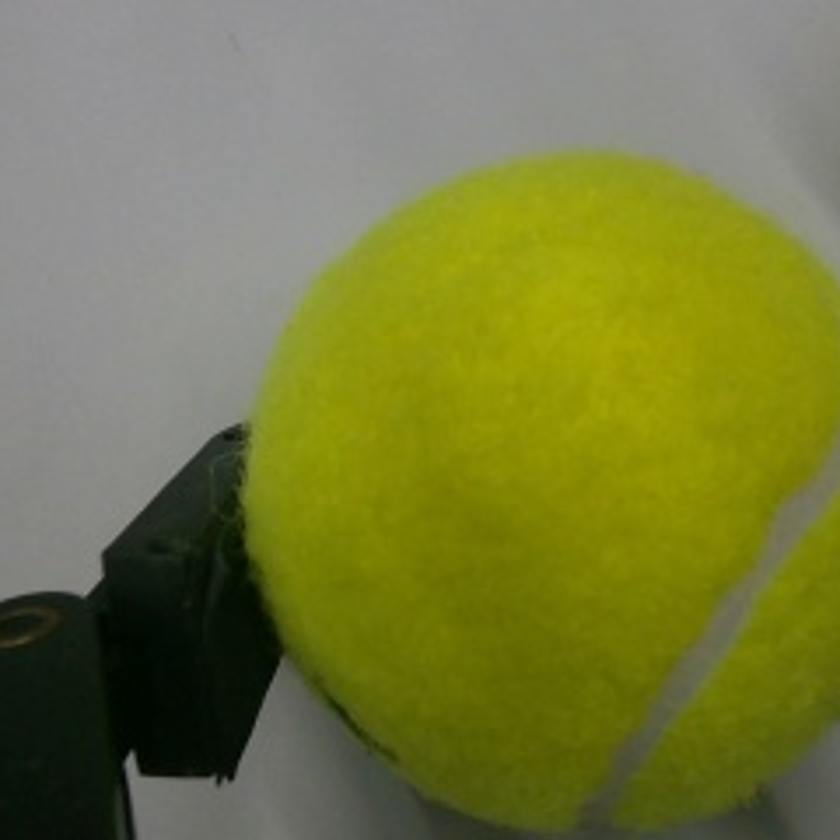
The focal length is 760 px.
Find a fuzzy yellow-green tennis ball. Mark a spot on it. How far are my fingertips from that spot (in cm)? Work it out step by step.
Where the fingertips would meet: pixel (545, 463), depth ≈ 11.2 cm
Fuzzy yellow-green tennis ball: pixel (582, 495), depth ≈ 5.3 cm
Ahead = object depth - fingertip depth = 5.3 - 11.2 = -5.9 cm
Right of the fingertips ≈ -0.2 cm
Down from the fingertips ≈ -0.1 cm
Total distance = sqrt(ahead^2 + right^2 + down^2) = sqrt((-5.9)^2 + (-0.2)^2 + (-0.1)^2) = 5.9 cm
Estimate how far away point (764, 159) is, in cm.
13.5
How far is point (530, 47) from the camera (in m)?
0.144
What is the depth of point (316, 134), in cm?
13.9
